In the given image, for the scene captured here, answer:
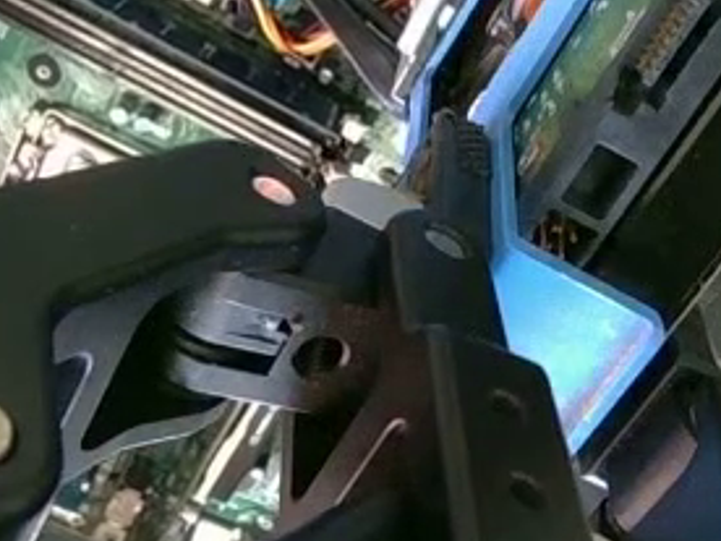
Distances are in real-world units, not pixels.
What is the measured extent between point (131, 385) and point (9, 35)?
1.012 ft

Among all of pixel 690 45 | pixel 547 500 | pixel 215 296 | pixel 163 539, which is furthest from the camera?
pixel 163 539

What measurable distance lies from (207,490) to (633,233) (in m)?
0.276

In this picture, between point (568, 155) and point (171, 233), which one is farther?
point (568, 155)

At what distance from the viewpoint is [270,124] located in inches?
14.73

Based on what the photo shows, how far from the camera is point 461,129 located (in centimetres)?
15.2

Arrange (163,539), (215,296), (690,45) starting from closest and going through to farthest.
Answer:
1. (215,296)
2. (690,45)
3. (163,539)

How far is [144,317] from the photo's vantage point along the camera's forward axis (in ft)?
0.345

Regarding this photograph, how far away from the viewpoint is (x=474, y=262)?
0.376ft

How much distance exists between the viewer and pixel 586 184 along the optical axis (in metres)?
0.137

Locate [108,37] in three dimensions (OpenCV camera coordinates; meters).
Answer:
(-0.087, -0.080, 0.370)

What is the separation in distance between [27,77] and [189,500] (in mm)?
167

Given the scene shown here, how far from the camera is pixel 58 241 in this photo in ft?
0.295

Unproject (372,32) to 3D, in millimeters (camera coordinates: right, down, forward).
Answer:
(4, -69, 303)

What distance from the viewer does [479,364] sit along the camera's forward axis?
0.091 metres

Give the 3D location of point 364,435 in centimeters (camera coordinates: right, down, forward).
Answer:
(0.0, 1.6, 9.8)

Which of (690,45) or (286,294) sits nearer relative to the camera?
(286,294)

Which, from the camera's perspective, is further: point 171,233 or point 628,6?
point 628,6

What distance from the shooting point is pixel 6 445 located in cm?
7.0

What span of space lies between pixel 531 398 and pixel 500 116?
0.242 feet

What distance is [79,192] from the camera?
0.097 meters

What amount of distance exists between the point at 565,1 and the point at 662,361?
0.053m
